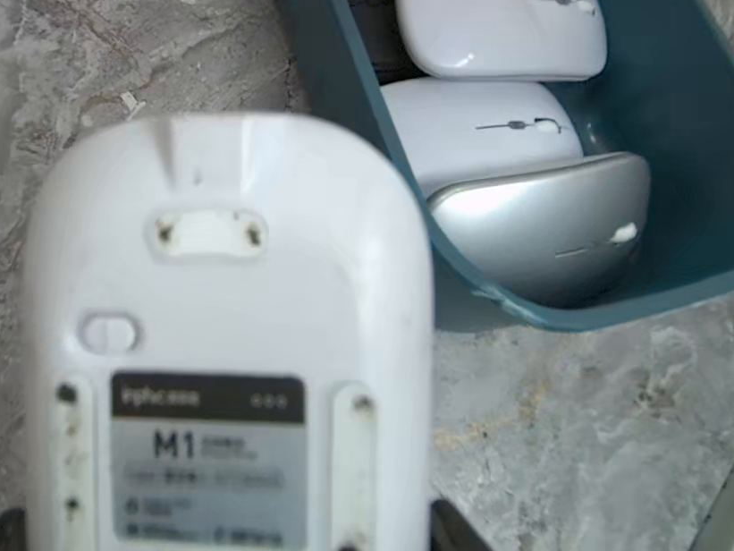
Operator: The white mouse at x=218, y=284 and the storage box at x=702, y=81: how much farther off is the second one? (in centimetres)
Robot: 21.6 centimetres
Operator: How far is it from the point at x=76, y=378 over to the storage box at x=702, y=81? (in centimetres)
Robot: 28.7 centimetres
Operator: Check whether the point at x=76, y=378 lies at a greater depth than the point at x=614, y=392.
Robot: no
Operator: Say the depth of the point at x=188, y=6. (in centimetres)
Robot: 24.9 centimetres
